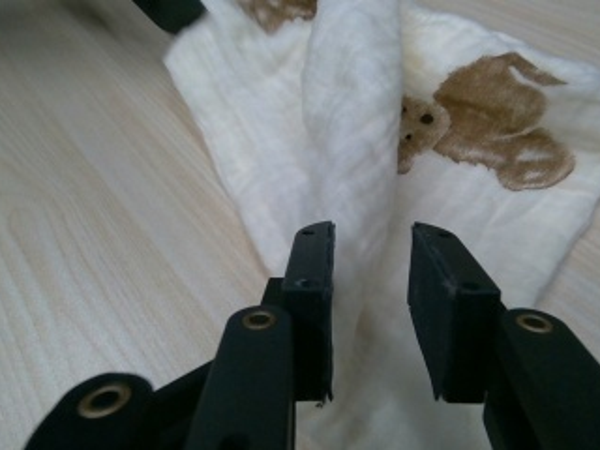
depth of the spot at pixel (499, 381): 6.7 centimetres
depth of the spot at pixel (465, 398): 7.3 centimetres
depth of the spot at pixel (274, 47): 18.9 centimetres
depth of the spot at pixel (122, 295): 15.0 centimetres
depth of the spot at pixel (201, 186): 17.0 centimetres
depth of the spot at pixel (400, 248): 14.4 centimetres
